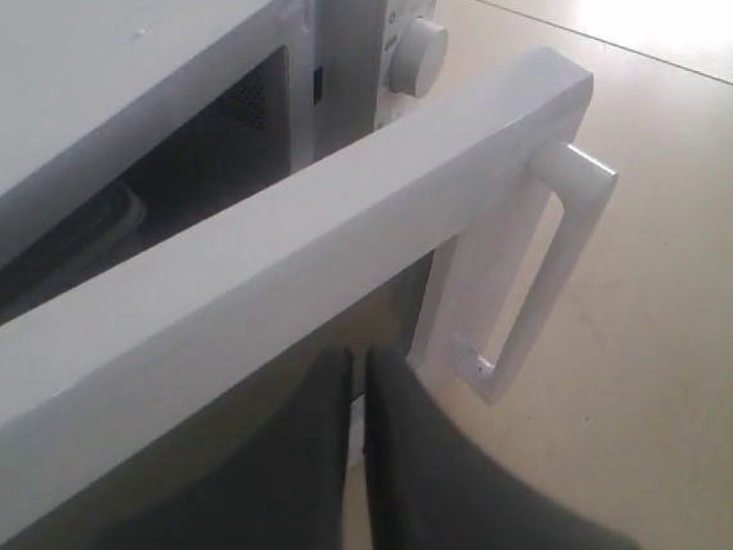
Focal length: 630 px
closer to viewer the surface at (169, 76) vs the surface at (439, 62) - the surface at (169, 76)
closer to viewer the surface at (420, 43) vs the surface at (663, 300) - the surface at (420, 43)
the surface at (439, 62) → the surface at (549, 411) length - 9.7 inches
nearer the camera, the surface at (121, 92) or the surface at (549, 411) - the surface at (121, 92)
